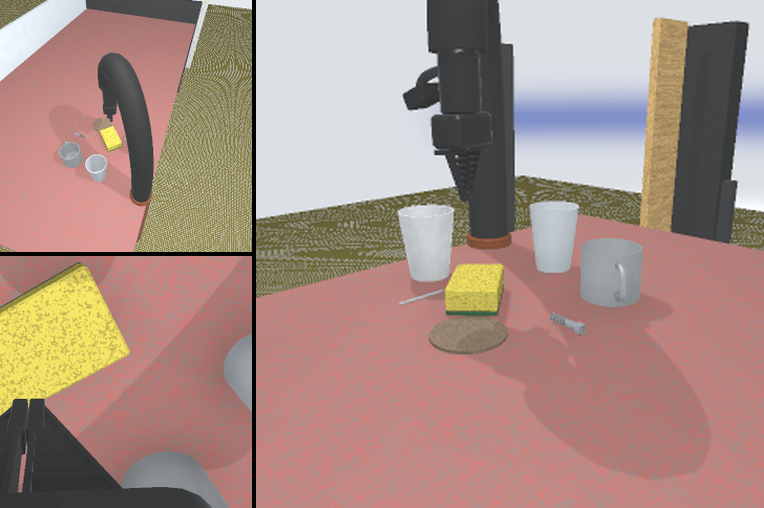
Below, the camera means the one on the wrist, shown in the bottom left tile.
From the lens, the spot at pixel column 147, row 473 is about 32.3 centimetres away.
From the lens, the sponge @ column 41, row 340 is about 23.7 centimetres away.
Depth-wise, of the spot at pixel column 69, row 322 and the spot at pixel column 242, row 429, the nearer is the spot at pixel column 69, row 322.
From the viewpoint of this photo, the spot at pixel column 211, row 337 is 30.7 centimetres away.
